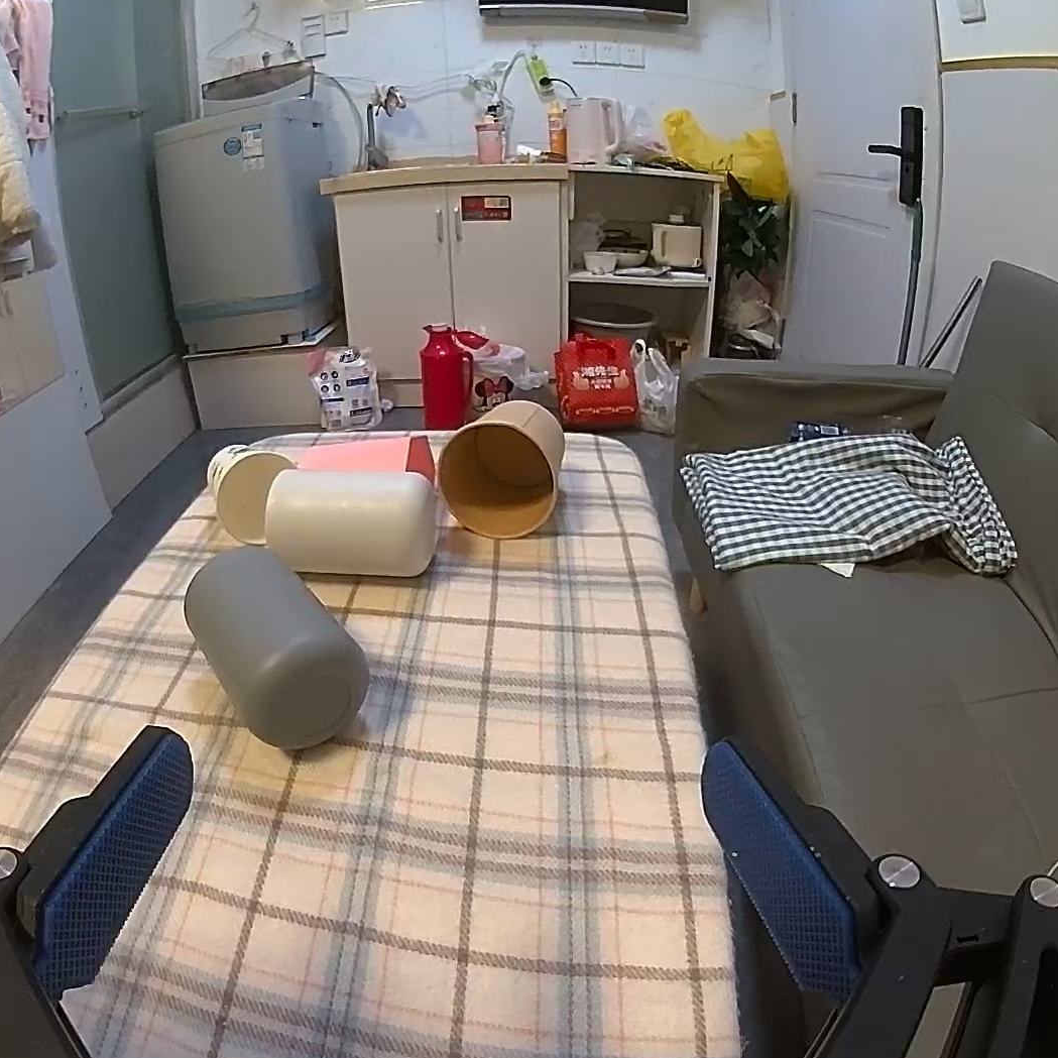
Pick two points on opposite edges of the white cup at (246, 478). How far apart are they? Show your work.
Real size ≈ 6.6 cm
Edge pixels: (225, 530), (259, 449)
Size in pixels = √((259 − 225)² + (530 − 449)²) = 88 px
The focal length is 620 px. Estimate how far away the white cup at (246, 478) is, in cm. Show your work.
Distance from the camera = focal length × real size ÷ size in pixels = 620 × 6.6 ÷ 88 = 46.5 cm
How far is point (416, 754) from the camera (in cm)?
30.0
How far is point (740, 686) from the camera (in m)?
0.684
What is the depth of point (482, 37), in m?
1.609
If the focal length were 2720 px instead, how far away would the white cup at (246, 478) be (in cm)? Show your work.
Distance from the camera = focal length × real size ÷ size in pixels = 2720 × 6.6 ÷ 88 = 204.0 cm
